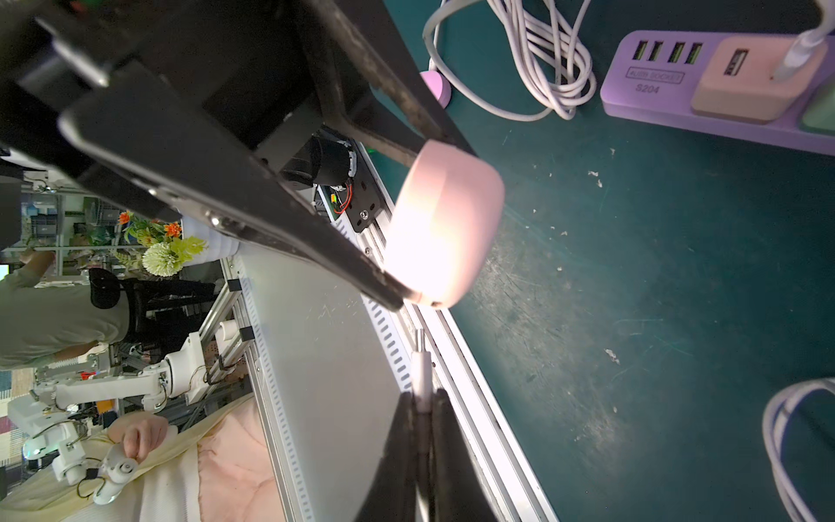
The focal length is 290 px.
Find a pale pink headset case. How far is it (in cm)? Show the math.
Position in the image: (445, 226)
Endpoints: (394, 209), (490, 247)
Span in the image = √((490 − 394)² + (247 − 209)²) = 103 px
Actual span ≈ 2.6 cm
Distance from the camera = focal length × actual span / span in the image = 290 × 2.6 / 103 = 7.3 cm
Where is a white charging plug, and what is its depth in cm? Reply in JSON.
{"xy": [420, 361], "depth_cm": 9.4}
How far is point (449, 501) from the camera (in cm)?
6.2
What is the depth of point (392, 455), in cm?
7.4
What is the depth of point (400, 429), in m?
0.082
